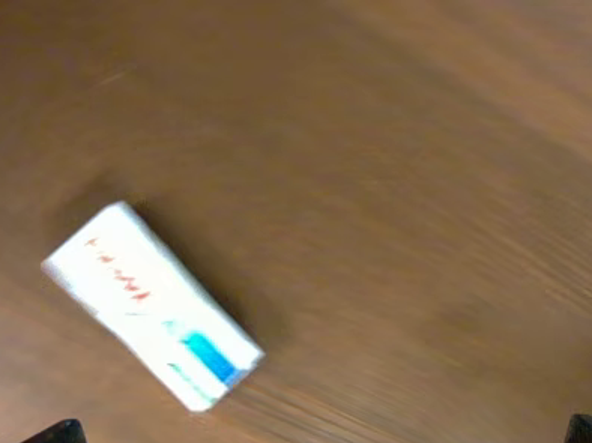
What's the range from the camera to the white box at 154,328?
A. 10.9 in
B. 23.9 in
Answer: A
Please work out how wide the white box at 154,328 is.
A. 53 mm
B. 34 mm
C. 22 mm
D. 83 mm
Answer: A
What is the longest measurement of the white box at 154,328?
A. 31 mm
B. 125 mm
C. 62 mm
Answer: B
